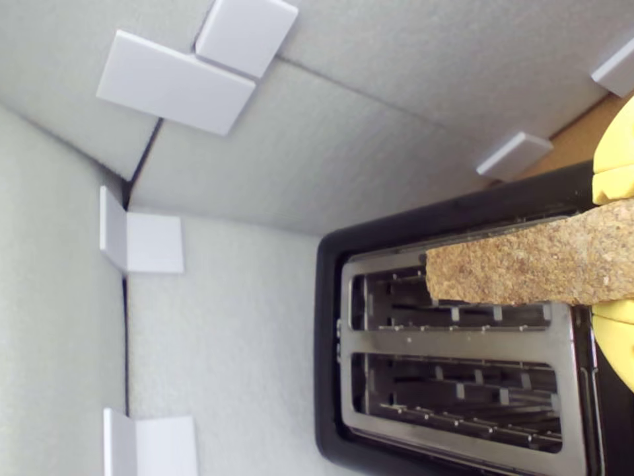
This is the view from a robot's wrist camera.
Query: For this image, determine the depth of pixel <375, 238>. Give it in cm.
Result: 46.7 centimeters
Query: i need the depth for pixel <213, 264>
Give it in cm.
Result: 59.2 centimeters
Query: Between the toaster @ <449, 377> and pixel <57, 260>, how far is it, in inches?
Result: 14.6 inches
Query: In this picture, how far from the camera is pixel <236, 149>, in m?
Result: 0.525 meters
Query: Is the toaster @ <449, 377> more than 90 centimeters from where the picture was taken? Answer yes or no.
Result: no
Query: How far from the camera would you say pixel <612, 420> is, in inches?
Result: 10.6 inches
